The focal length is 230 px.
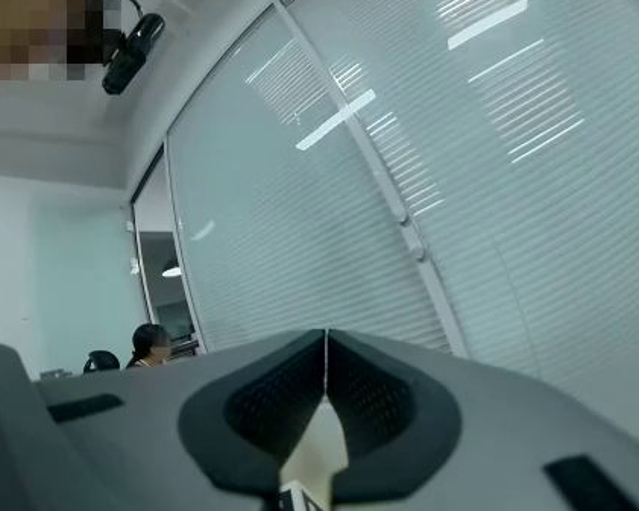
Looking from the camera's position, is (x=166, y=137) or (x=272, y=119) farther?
(x=166, y=137)

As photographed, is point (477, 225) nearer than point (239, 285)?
Yes

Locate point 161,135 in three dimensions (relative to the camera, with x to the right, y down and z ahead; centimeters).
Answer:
(-93.0, -66.3, 106.3)

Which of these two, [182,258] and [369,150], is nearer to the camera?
[369,150]

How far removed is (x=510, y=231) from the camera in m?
0.40

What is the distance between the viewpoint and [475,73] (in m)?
0.36

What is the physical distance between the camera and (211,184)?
2.860 feet

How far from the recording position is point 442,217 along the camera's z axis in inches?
18.60

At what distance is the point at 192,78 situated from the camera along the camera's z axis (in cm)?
92.8

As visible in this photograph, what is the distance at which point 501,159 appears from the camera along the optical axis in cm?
38.1

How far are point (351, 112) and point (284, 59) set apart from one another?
0.38 m

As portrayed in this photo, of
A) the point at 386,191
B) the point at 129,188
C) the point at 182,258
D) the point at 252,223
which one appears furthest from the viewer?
the point at 129,188

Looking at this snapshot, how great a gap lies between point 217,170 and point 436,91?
81.9cm

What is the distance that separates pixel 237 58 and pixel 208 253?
866mm

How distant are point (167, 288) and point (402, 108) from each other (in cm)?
355.4

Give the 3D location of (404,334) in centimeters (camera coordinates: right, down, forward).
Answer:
(21.2, 20.4, 55.9)

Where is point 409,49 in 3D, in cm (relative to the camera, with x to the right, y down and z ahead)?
(23.8, -53.2, 42.9)

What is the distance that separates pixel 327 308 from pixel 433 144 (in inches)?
20.28

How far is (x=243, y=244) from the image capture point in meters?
0.80

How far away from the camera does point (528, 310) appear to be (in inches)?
15.49

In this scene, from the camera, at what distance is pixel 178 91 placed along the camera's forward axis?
101.0cm

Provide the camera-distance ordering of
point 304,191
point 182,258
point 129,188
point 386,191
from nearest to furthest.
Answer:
point 386,191 → point 304,191 → point 182,258 → point 129,188

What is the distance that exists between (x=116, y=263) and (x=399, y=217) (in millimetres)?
1810
